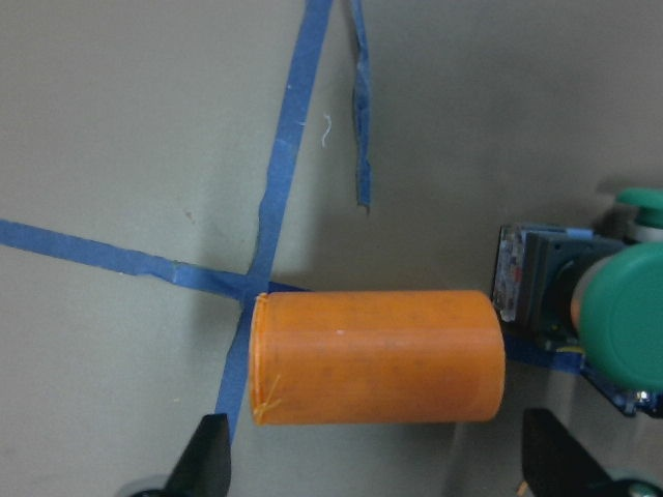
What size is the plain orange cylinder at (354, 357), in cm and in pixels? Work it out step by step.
Real span ≈ 8.1 cm
Endpoints: (249, 359), (505, 355)
Span in pixels = √((505 - 249)² + (359 - 355)²) = 256 px
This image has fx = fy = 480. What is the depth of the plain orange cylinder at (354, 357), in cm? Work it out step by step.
Distance = focal length × real span / span in pixels = 480 × 8.1 / 256 = 15.2 cm
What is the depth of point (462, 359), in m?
0.15
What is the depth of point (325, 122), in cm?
18.3
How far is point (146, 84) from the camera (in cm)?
17.9
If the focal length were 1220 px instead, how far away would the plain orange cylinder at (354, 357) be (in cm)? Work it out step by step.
Distance = focal length × real span / span in pixels = 1220 × 8.1 / 256 = 38.6 cm
